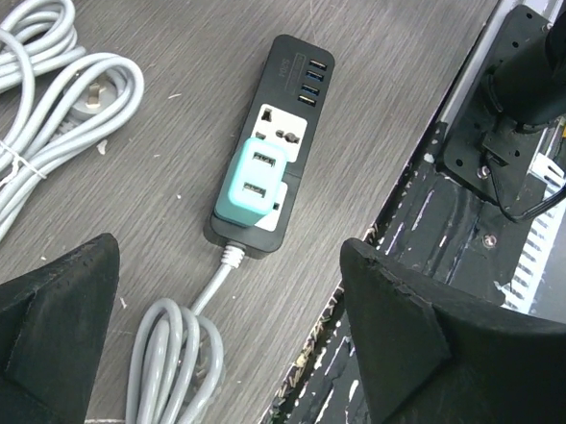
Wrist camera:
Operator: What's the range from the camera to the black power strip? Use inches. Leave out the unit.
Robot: 11.6
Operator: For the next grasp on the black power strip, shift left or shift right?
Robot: right
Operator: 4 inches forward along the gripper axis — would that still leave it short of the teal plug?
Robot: no
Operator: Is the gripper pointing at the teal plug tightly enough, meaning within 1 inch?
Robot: no
